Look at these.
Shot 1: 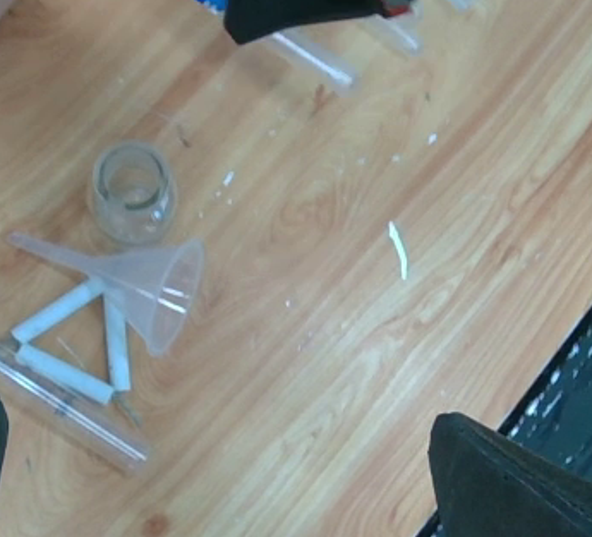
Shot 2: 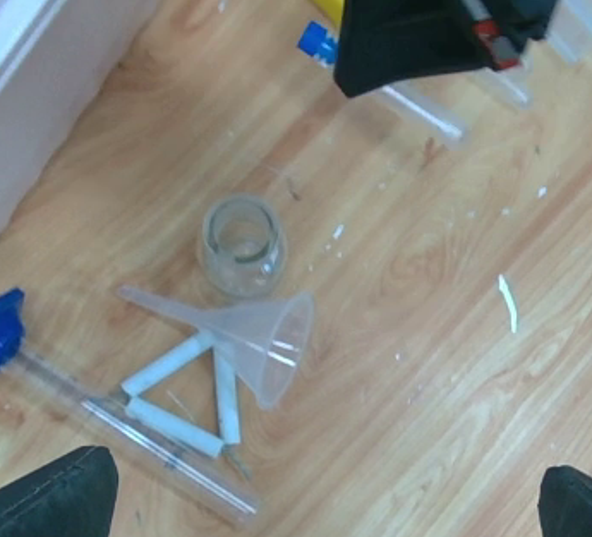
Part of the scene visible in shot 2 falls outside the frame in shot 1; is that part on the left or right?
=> Left
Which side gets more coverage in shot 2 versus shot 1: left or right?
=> Left
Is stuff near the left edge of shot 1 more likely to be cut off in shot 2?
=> No
